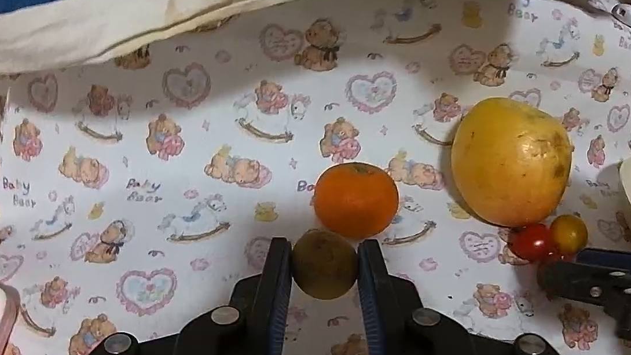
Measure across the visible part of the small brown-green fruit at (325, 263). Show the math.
Physical size ≈ 2.4 cm
Edge pixels: (325, 230), (325, 300)
Size in the image = 300 − 230 = 70 px
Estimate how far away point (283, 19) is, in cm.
21.7
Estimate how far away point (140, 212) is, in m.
0.220
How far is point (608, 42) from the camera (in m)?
0.221
